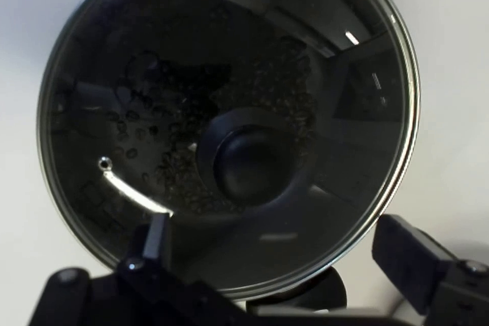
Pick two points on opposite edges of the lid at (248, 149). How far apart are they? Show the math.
Physical size ≈ 24.6 cm
Endpoints: (40, 149), (411, 149)
Size in the image = 411 - 40 = 371 px
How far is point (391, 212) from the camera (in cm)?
43.5
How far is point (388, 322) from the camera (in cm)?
9.5
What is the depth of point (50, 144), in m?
0.23
